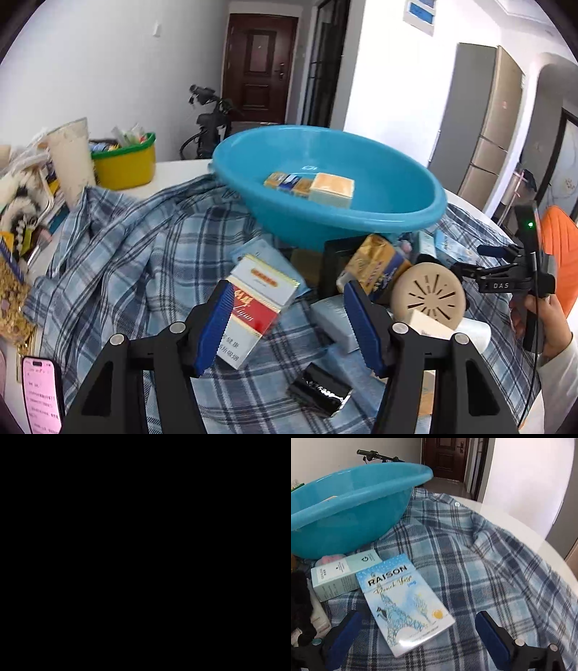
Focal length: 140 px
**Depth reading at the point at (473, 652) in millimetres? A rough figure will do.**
108mm.

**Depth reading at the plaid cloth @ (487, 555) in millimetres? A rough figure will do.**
207mm.

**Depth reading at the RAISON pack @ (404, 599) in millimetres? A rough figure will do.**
111mm.

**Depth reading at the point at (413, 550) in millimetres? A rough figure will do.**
182mm.

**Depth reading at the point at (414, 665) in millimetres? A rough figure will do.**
95mm.

